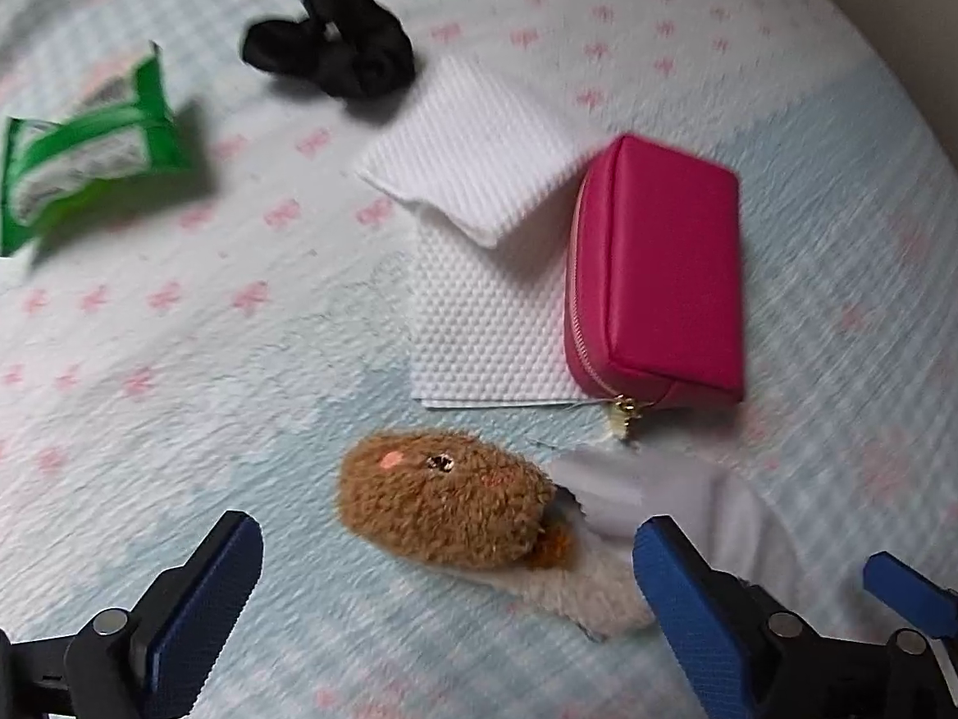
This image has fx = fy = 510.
[request] Let me know whether the brown plush toy exceeds 0.073 metres in width.
[reply] no
[request] what length is the brown plush toy
[reply] 0.063 metres
[request] Estimate depth: the black scrunchie.
[reply] 0.180 metres
[request] Where along the depth axis is the brown plush toy, counting from the camera?
[reply] 0.138 metres
